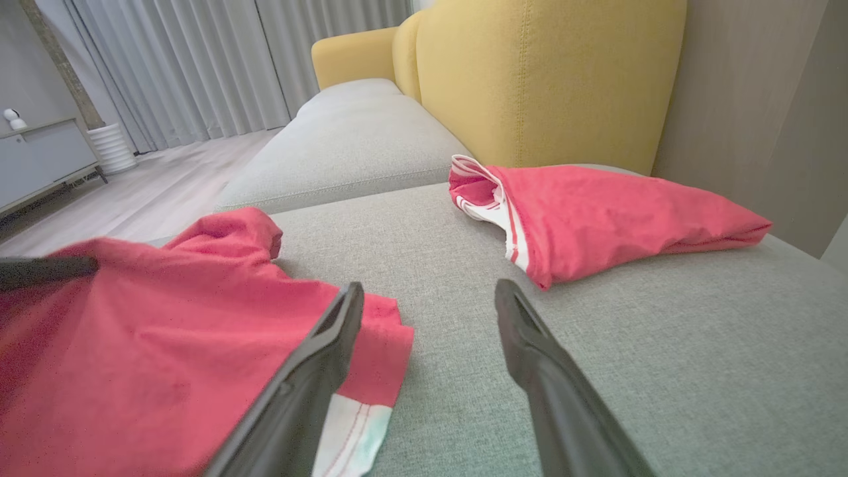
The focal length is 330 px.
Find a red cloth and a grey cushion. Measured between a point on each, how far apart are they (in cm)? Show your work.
Red cloth: pixel (587, 219), depth ≈ 26.0 cm
Grey cushion: pixel (363, 144), depth ≈ 72.8 cm
Difference across the image ≈ 35.4 cm
Depth difference = 72.8 - 26.0 = 46.8 cm
Distance = sqrt(difference across the image^2 + depth difference^2) = sqrt(35.4^2 + 46.8^2) = 58.7 cm
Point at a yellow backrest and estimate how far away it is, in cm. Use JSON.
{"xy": [546, 71], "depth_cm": 50.7}
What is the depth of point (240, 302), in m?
0.213
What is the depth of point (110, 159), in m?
2.689
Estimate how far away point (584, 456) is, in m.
0.056
